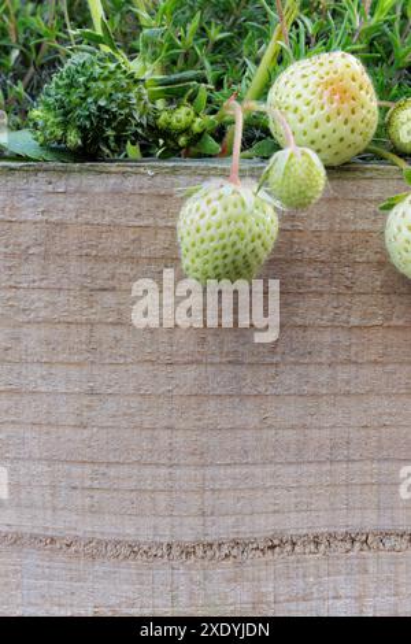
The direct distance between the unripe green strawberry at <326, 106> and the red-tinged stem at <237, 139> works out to 1.0 in.
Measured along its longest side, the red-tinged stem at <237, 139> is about 0.8 in.
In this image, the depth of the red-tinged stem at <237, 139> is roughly 13.4 in.
